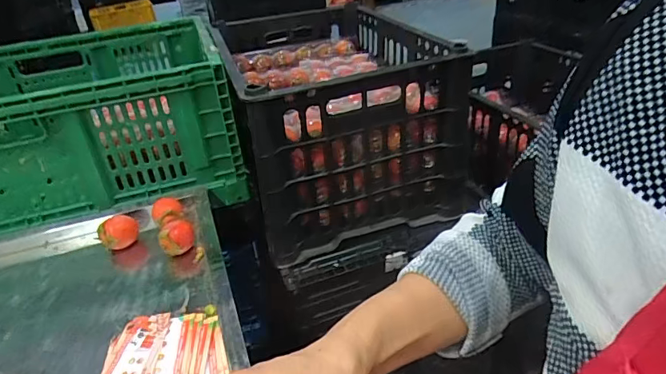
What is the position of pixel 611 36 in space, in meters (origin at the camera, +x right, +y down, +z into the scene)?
(0.132, -0.072, 0.221)

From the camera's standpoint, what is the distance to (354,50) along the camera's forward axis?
103.2 cm

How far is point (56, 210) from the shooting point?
0.634 metres

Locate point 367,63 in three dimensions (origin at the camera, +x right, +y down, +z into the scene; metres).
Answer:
(0.070, -0.250, 0.926)

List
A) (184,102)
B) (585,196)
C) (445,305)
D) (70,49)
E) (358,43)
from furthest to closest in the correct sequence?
1. (358,43)
2. (70,49)
3. (184,102)
4. (445,305)
5. (585,196)

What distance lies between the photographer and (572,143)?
0.224m

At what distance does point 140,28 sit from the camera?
2.890 ft

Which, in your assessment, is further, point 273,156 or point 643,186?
point 273,156

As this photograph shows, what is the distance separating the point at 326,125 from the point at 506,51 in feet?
2.253

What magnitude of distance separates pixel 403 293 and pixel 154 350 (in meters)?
0.249

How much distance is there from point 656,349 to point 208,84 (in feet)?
1.807

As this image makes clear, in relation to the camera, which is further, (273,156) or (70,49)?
(70,49)

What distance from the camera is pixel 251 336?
0.832 m

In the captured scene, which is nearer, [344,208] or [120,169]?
[120,169]

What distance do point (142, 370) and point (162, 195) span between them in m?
0.309

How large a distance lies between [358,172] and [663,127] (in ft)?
1.729

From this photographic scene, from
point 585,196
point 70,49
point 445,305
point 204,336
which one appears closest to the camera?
point 585,196

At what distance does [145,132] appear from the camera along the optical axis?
0.628 meters

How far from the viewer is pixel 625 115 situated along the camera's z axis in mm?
201

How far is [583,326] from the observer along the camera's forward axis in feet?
0.759

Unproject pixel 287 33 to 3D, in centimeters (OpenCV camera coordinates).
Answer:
(-9.9, -33.8, 99.8)

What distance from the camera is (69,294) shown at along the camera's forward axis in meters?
0.536

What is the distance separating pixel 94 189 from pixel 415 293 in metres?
0.500
